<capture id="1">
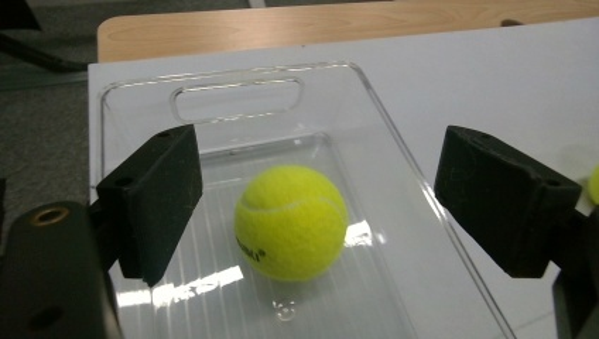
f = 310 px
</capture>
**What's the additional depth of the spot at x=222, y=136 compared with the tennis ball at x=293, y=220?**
Roughly 10.1 cm

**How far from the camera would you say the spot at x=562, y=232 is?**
Roughly 6.9 cm

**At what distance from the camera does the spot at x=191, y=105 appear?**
Roughly 26.2 cm

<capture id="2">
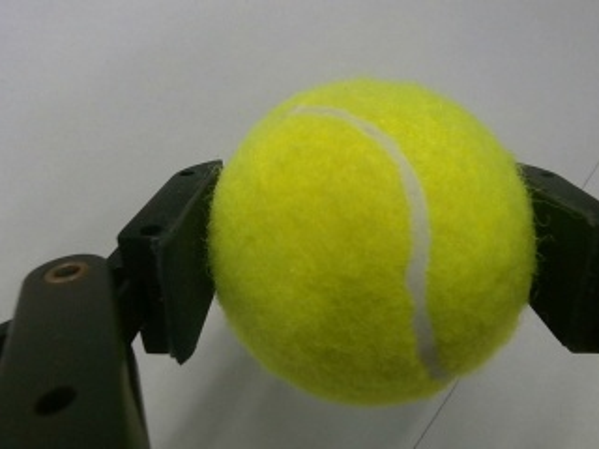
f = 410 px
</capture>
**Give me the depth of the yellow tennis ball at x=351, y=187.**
Roughly 7.1 cm

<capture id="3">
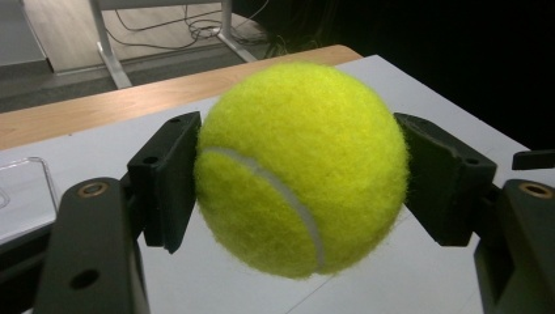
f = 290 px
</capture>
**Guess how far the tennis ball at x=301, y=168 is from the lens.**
Roughly 7.5 cm

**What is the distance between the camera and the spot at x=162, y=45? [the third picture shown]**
Roughly 186.8 cm

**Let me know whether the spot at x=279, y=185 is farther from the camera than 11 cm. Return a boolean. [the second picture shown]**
False

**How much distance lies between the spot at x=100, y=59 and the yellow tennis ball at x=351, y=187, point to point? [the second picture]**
Roughly 15.0 cm

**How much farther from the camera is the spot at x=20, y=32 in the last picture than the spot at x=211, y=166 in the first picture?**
109.4 cm

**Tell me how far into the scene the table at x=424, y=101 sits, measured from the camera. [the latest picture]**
Roughly 53.2 cm

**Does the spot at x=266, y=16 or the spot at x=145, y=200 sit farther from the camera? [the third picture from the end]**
The spot at x=266, y=16

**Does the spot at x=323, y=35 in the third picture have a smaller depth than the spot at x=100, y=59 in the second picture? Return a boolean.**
False

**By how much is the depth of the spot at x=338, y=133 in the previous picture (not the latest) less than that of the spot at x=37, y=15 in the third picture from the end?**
117.4 cm

